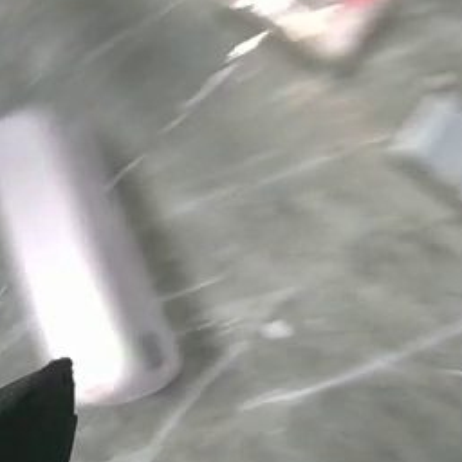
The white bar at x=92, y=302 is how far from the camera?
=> 23.3 centimetres
